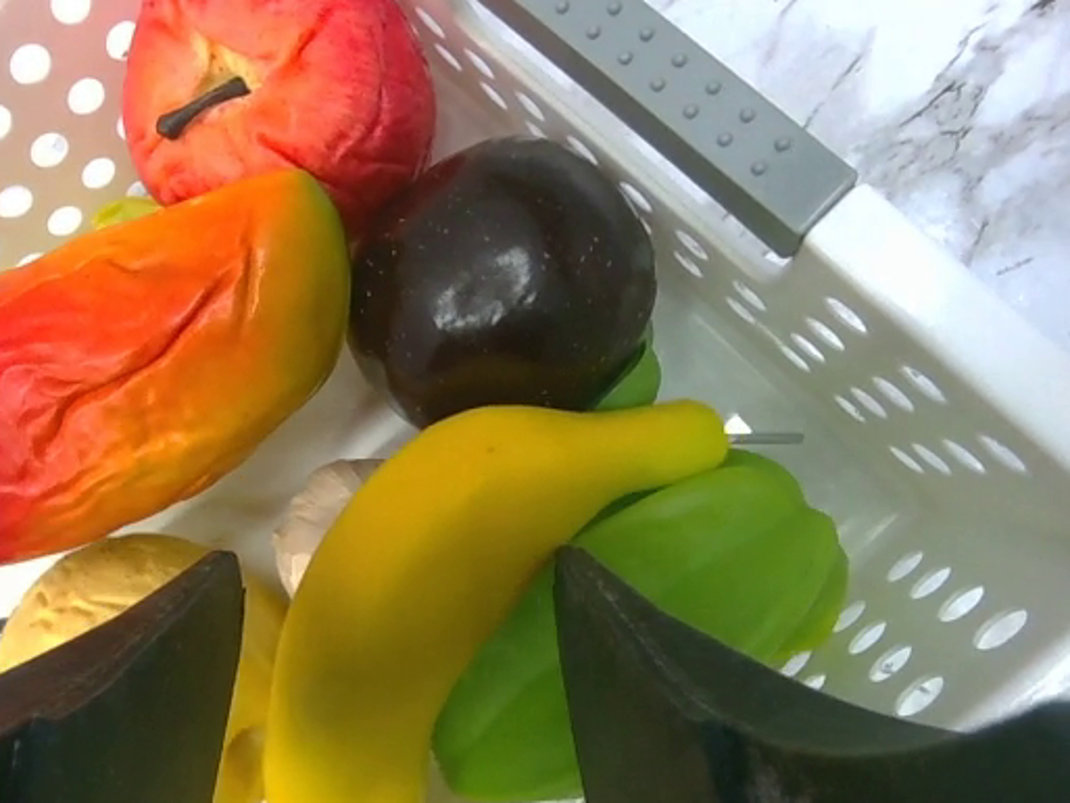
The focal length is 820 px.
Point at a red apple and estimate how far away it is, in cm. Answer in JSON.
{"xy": [268, 63], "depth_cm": 16.2}
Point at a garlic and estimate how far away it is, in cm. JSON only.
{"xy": [301, 530], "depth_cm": 18.0}
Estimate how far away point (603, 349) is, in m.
0.155
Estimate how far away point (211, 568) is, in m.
0.136
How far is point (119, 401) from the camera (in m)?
0.146
